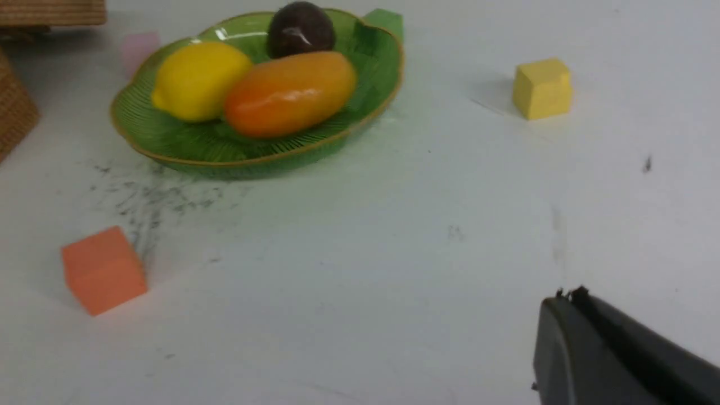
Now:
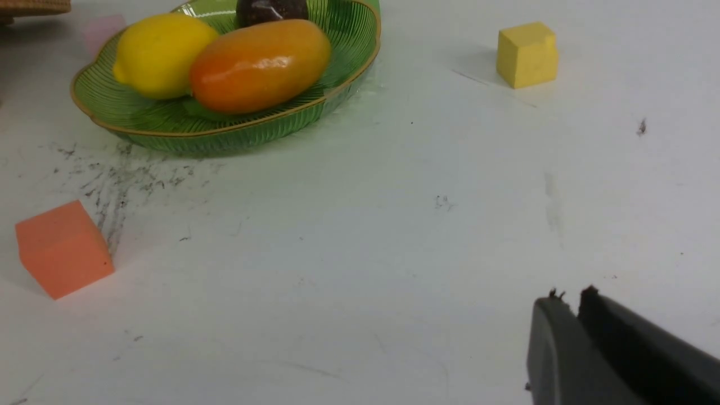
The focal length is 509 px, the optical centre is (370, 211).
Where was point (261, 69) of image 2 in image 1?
[292, 101]
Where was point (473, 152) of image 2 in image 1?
[488, 185]
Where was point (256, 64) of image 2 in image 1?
[289, 96]
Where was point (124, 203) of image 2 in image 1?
[156, 224]
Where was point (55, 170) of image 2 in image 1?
[92, 187]
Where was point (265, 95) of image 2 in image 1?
[292, 123]
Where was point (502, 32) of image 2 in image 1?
[519, 68]
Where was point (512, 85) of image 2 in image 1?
[526, 117]
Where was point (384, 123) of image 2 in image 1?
[403, 152]
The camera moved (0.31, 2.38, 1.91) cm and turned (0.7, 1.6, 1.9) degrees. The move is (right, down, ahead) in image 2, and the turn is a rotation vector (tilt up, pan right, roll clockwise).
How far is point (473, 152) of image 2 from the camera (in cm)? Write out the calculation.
In image 1: (488, 185)
Lens distortion: small
With the camera's turn undone = (488, 185) rotated by (-0.7, -1.6, -1.9) degrees = (472, 188)
Shift in y = 188 − 152 = 36 px
Pixels from centre = 188 − 211 = -23 px
Depth = (focal length × move down − pixels from centre × move ahead) ÷ shift = (509 × 2.38 − (-23) × 1.91) ÷ 36 = (1211.42 − (-43.93)) ÷ 36 = 1255.35 ÷ 36 = 34.9 cm
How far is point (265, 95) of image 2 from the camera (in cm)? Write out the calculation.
In image 1: (292, 123)
Lens distortion: small
With the camera's turn undone = (292, 123) rotated by (-0.7, -1.6, -1.9) degrees = (275, 132)
Shift in y = 132 − 95 = 37 px
Pixels from centre = 132 − 211 = -79 px
Depth = (focal length × move down − pixels from centre × move ahead) ÷ shift = (509 × 2.38 − (-79) × 1.91) ÷ 37 = (1211.42 − (-150.89)) ÷ 37 = 1362.31 ÷ 37 = 36.8 cm
